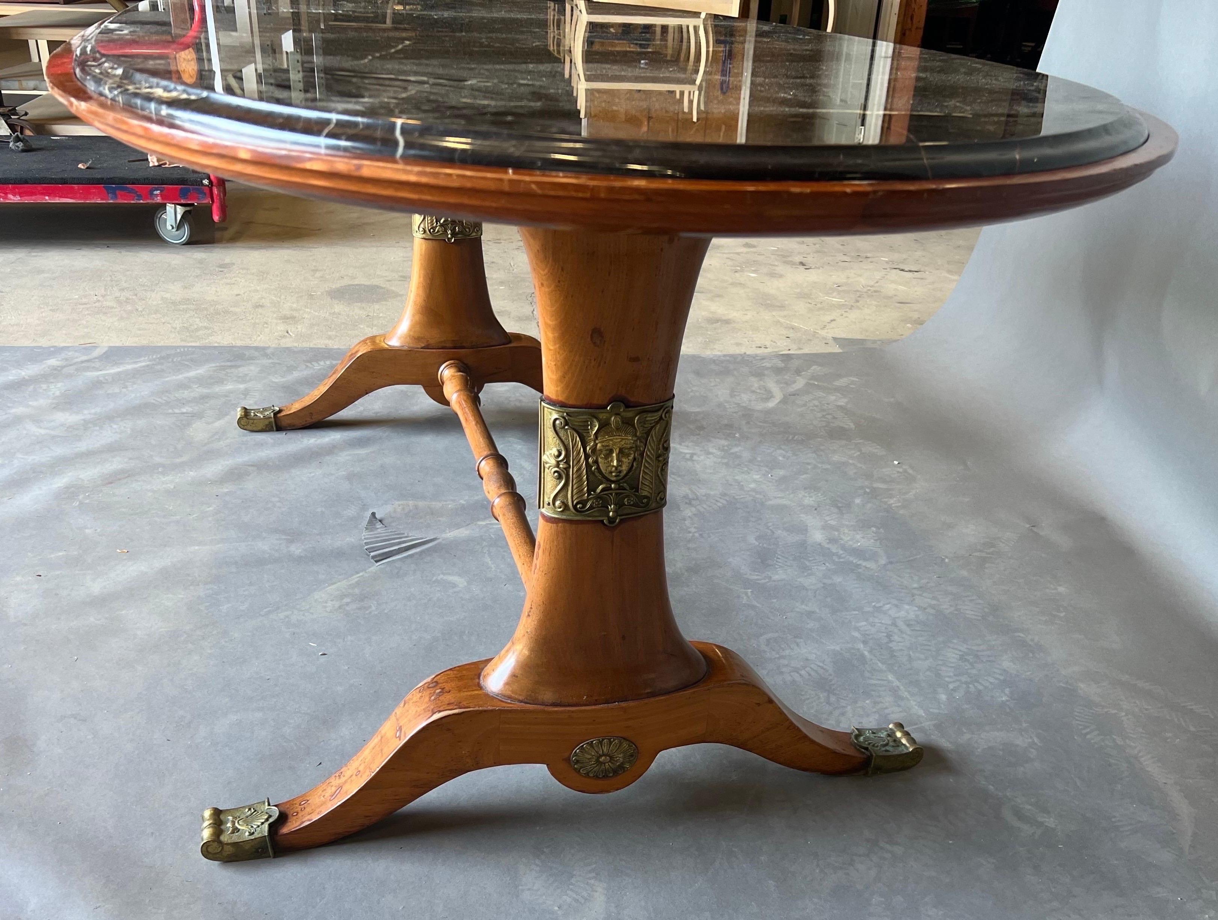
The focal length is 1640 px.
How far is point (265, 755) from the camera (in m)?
1.756
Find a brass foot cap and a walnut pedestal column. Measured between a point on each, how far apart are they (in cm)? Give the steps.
Brass foot cap: at (239, 833), depth ≈ 161.9 cm
Walnut pedestal column: at (592, 558), depth ≈ 160.6 cm
Gap in the image plane ≈ 44.2 cm
Depth gap = 161.9 - 160.6 = 1.3 cm
Distance = √(gap in the image plane² + depth gap²) = √(44.2² + 1.3²) = 44.2 cm
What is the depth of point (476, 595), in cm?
207.1
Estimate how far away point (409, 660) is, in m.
1.927
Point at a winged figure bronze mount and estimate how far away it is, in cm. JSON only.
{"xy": [603, 461], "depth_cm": 156.3}
